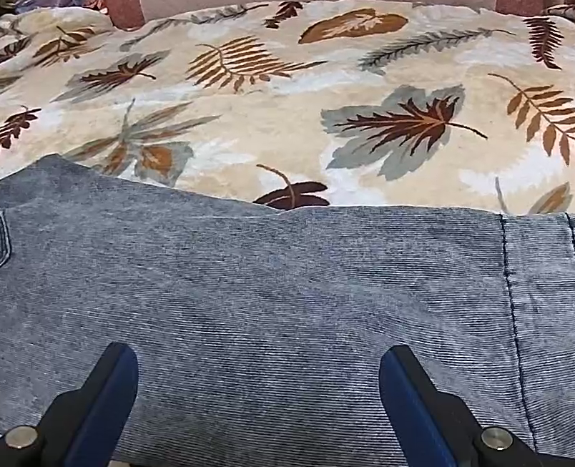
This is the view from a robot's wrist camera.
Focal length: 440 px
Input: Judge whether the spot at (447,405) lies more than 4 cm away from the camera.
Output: Yes
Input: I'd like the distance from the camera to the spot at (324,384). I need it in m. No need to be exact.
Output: Roughly 0.20 m
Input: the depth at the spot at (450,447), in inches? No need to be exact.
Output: Roughly 3 in
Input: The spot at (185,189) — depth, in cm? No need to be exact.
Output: Roughly 35 cm
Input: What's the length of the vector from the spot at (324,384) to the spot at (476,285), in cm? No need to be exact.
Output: Roughly 10 cm
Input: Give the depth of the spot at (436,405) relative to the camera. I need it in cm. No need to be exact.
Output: Roughly 9 cm
